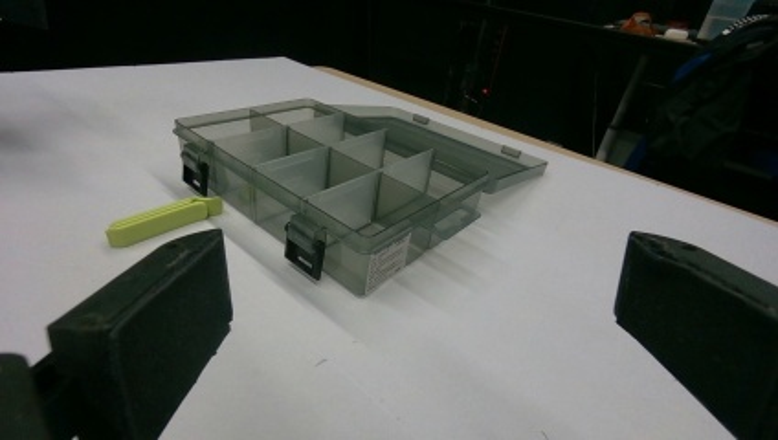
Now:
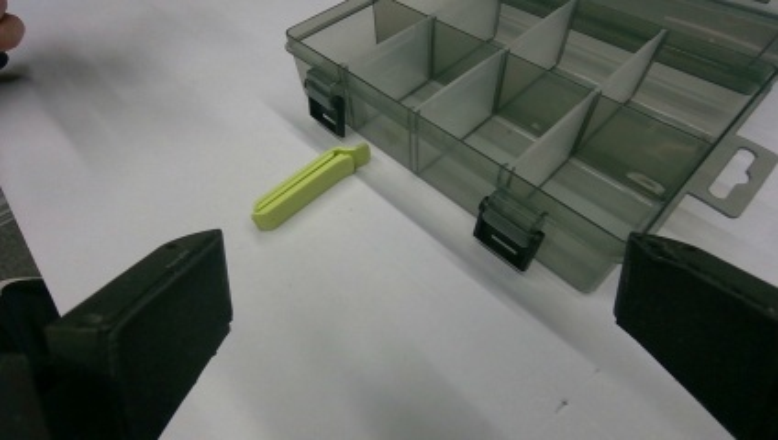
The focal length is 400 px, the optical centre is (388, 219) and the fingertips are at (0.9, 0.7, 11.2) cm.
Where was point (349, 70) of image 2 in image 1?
[215, 144]
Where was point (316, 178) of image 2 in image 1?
[172, 213]
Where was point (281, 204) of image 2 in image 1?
[137, 225]
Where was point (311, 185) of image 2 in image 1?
[166, 217]
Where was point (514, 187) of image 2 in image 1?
[308, 213]
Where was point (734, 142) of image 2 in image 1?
[456, 204]
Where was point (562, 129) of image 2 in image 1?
[353, 189]
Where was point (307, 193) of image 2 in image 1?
[161, 224]
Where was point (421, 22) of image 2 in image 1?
[276, 128]
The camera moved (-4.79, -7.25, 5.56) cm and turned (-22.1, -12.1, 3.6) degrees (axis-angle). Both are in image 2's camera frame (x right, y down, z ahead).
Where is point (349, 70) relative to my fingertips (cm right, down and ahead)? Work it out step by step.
Match in image 1: (215, 144)
Lens distortion: small
Corrected for the turn = (215, 144) rotated by (22.1, 12.1, -3.6) degrees = (281, -15)
Shift in y = -15 − 70 = -85 px
Pixels from centre = -15 − 219 = -234 px
Depth = (focal length × move down − pixels from centre × move ahead) ÷ shift = (400 × (-7.25) − (-234) × 5.56) ÷ (-85) = (-2900 − (-1301.04)) ÷ (-85) = -1598.96 ÷ (-85) = 18.8 cm
Right of the camera = (x − centre x) × depth ÷ focal length = (349 − 388) × 18.8 ÷ 400 = -1.8 cm
Down from the camera = (y − centre y) × depth ÷ focal length = (70 − 219) × 18.8 ÷ 400 = -7.0 cm
Offset = (right, down, depth) − fingertips = (-1.8, -7.0, 18.8) − (0.9, 0.7, 11.2) = (-2.7, -7.7, 7.6) cm
If I closed now, would that point be between the fingertips? no
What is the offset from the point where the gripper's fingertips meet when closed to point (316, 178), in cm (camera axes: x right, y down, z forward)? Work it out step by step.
Match in image 1: (172, 213)
Lens distortion: small
Corrected for the turn = (172, 213) rotated by (22.1, 12.1, -3.6) degrees = (256, 68)
Shift in y = 68 − 178 = -110 px
Pixels from centre = 68 − 219 = -151 px
Depth = (focal length × move down − pixels from centre × move ahead) ÷ shift = (400 × (-7.25) − (-151) × 5.56) ÷ (-110) = (-2900 − (-839.56)) ÷ (-110) = -2060.44 ÷ (-110) = 18.7 cm
Right of the camera = (x − centre x) × depth ÷ focal length = (316 − 388) × 18.7 ÷ 400 = -3.4 cm
Down from the camera = (y − centre y) × depth ÷ focal length = (178 − 219) × 18.7 ÷ 400 = -1.9 cm
Offset = (right, down, depth) − fingertips = (-3.4, -1.9, 18.7) − (0.9, 0.7, 11.2) = (-4.3, -2.6, 7.5) cm
If I closed now, would that point be between the fingertips? no
